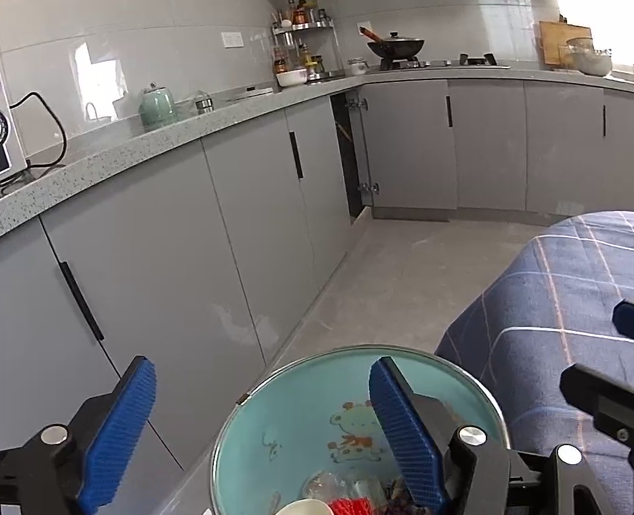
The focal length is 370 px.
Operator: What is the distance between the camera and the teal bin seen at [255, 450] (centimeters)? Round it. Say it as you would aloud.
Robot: Twenty-nine centimetres.
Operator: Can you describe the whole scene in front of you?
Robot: You are in a kitchen with grey cabinets and a speckled light countertop that holds a teal kettle-like pot, a rack of bottles and jars, and a dark pan on a stove. Below your blue-padded gripper fingers is a round teal container with a cartoon animal picture and several items inside. To the right is a blue plaid cloth, with part of another black gripper in front of it.
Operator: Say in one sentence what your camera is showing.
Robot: A gripper with blue ribbed pads is held over an open teal container with some items inside, in a kitchen with grey cabinets.
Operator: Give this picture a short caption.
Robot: Gripper above a teal bin in a grey kitchen
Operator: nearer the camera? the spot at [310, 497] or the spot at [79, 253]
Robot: The spot at [310, 497].
